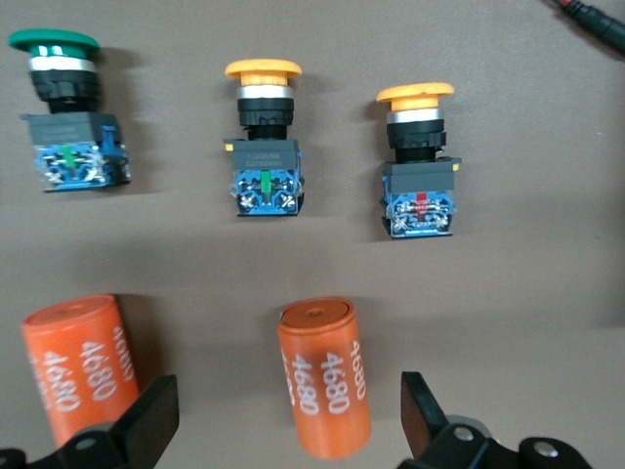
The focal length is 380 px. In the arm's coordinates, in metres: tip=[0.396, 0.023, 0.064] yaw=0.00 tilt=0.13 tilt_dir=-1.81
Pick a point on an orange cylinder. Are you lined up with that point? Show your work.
Orange cylinder: at (326, 378)
Going straight down, the gripper lands at: (297, 344)
Offset right in the picture ≈ 0.014 m
Offset up in the picture ≈ -0.020 m
Picture right, in the arm's axes = (cos(yaw), sin(yaw)) = (cos(0.00), sin(0.00)) = (1.000, 0.000)
Picture up, in the arm's axes = (-sin(yaw), cos(yaw)) = (0.000, 1.000)
Move = offset right * picture right + offset up * picture up = 0.014 * (1.000, 0.000) + (-0.020) * (0.000, 1.000) = (0.014, -0.020) m
Goal = tip + move = (0.396, 0.023) + (0.014, -0.020) = (0.410, 0.003) m
Length of the move = sqrt(0.014^2 + (-0.020)^2) = 0.024 m
Lined up (within 0.02 m)? 0.024 >= 0.02, so no
